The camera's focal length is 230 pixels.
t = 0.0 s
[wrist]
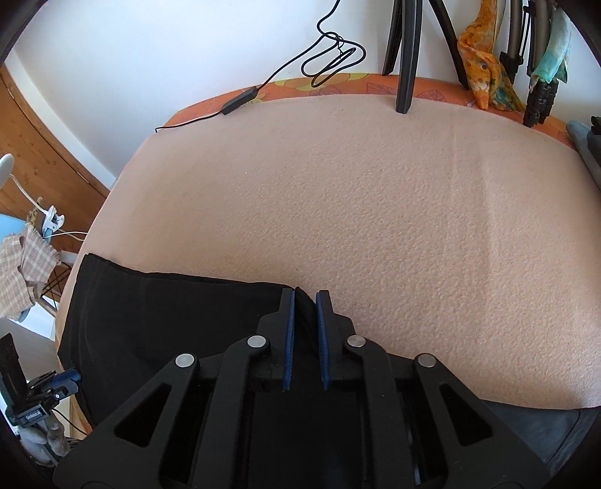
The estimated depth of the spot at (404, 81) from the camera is 18.0 centimeters.
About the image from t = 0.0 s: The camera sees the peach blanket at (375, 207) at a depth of 15.8 centimeters.
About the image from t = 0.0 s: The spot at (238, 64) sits 31.6 centimeters from the camera.
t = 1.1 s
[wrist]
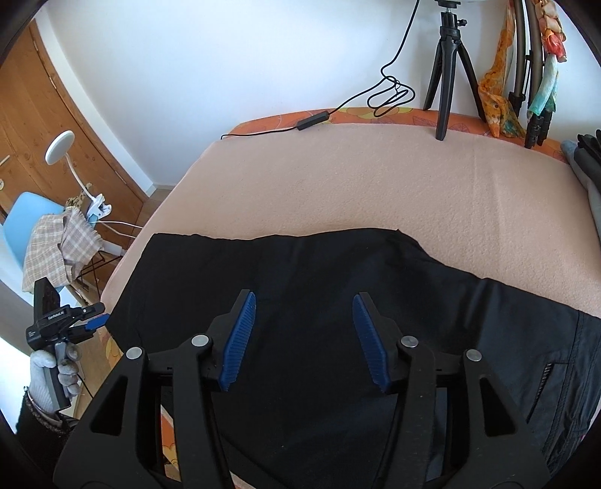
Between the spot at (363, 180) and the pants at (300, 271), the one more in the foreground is the pants at (300, 271).
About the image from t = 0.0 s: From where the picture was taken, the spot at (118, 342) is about 15.4 centimeters away.
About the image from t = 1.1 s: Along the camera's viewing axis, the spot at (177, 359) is 6.3 centimeters out.
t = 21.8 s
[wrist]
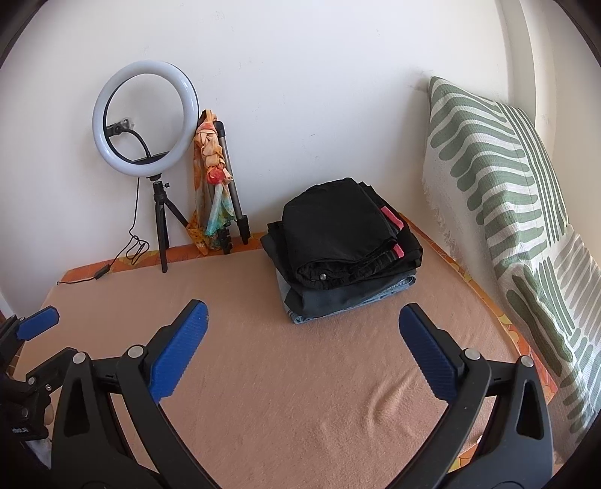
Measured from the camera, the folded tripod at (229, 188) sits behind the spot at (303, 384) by 22.2 centimeters.
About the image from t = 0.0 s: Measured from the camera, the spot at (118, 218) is 28.9 centimeters away.
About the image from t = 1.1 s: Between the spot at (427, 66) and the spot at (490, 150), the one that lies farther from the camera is the spot at (427, 66).
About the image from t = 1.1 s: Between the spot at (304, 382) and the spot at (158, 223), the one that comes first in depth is the spot at (304, 382).
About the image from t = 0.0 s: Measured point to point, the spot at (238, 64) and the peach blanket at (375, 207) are 36.6 centimeters apart.
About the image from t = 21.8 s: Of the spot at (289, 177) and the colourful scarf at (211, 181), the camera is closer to the colourful scarf at (211, 181).
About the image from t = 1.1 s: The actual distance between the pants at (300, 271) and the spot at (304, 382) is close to 10.3 centimeters.
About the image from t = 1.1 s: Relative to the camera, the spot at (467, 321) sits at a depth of 13.6 centimeters.
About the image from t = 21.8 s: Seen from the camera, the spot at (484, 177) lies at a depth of 37.8 centimeters.
